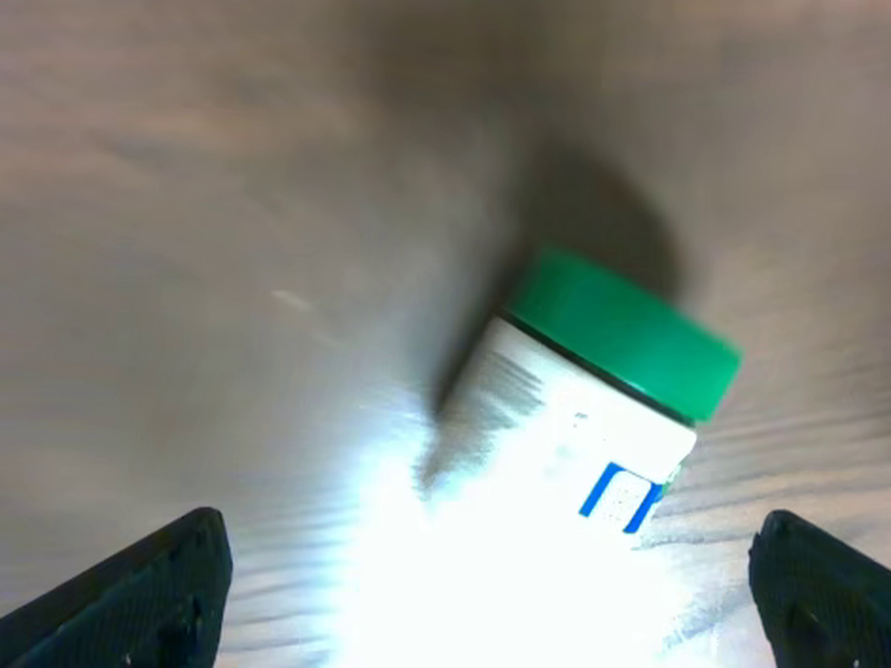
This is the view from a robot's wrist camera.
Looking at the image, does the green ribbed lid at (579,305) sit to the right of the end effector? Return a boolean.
True
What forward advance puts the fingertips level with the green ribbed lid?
84 millimeters
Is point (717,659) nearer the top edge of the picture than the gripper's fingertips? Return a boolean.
False
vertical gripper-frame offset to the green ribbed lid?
Up 3 millimeters
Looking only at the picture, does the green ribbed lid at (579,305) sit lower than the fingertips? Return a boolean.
False
